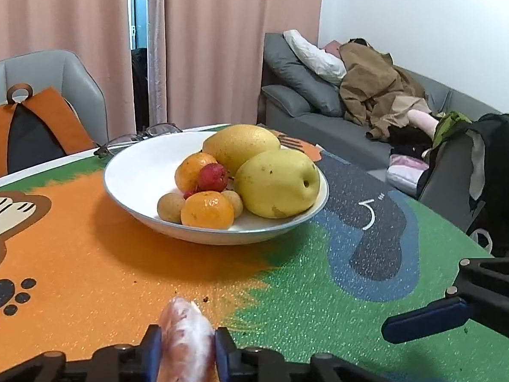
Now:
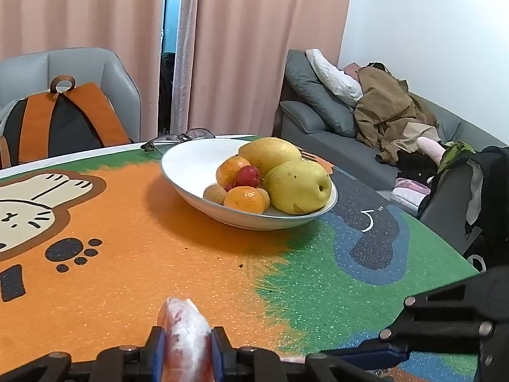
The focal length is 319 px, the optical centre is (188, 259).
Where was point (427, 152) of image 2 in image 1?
[419, 125]
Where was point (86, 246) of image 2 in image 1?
[18, 290]
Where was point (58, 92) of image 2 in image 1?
[16, 102]
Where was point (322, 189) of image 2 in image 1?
[307, 184]
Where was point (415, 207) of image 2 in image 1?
[414, 185]
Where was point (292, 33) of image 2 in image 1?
[267, 16]
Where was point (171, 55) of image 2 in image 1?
[143, 50]
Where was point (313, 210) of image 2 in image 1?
[299, 212]
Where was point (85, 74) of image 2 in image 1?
[44, 79]
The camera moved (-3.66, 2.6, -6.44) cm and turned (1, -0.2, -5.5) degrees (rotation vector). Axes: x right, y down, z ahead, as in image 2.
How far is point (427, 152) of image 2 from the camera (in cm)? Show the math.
Match in image 1: (419, 125)
Lens distortion: too large to triangulate
Depth ~ 126.5 cm
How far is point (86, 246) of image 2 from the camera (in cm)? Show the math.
Match in image 1: (18, 290)
Lens distortion: too large to triangulate
Depth ~ 27.9 cm
